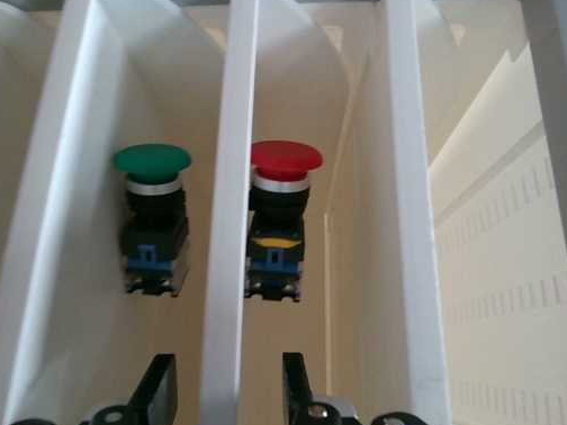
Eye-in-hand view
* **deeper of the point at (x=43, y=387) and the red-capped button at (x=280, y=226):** the red-capped button at (x=280, y=226)
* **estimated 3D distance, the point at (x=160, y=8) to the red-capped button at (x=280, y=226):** 11.5cm
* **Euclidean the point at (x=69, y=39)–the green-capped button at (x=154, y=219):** 9.2cm
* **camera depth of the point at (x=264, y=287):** 21.6cm
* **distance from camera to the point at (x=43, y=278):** 14.7cm
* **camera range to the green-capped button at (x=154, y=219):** 22.0cm
